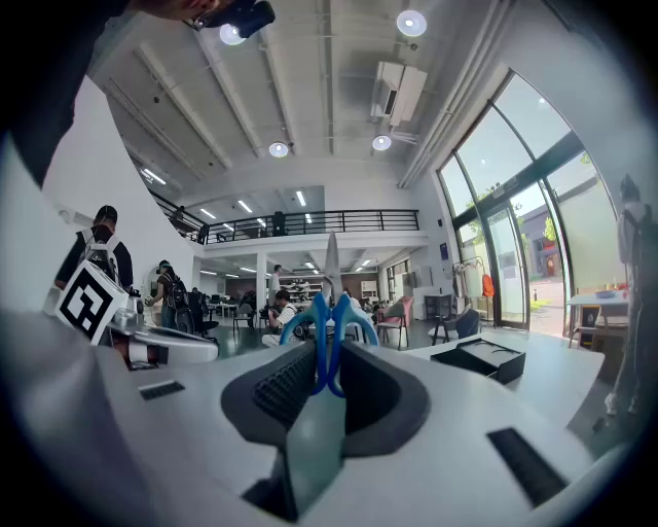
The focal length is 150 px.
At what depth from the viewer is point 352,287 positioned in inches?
287.74

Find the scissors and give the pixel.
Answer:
[329,322]

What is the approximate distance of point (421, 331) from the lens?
308.8 cm

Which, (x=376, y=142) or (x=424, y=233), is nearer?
(x=376, y=142)

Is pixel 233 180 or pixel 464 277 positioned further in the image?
pixel 233 180

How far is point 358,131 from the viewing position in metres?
4.05

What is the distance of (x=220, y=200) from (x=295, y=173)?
10.924 ft

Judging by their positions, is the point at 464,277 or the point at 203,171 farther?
the point at 203,171

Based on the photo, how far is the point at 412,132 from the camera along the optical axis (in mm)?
3624

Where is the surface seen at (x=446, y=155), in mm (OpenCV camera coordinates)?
(3289, -3117, 3247)

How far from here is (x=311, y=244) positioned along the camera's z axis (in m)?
4.22

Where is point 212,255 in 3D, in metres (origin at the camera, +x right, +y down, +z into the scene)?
(-3.954, -0.326, 4.432)

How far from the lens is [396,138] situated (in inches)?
141.84

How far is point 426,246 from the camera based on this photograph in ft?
14.73

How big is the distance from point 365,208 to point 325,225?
1466mm

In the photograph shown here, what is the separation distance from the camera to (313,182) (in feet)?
16.85

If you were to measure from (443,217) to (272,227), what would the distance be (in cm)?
521.6

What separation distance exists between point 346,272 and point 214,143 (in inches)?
296.57
